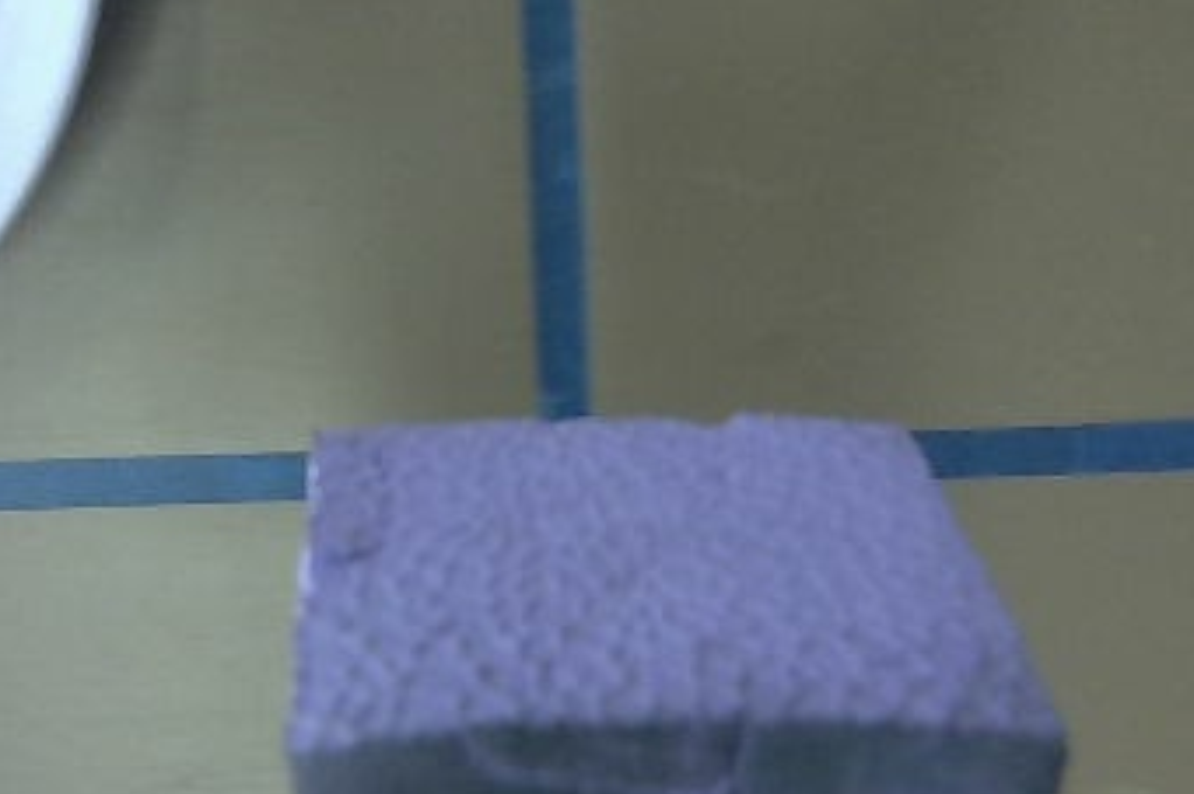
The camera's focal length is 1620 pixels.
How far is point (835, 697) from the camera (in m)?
0.117
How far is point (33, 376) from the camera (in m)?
0.306
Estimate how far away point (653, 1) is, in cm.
29.1
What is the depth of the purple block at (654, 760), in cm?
11.5
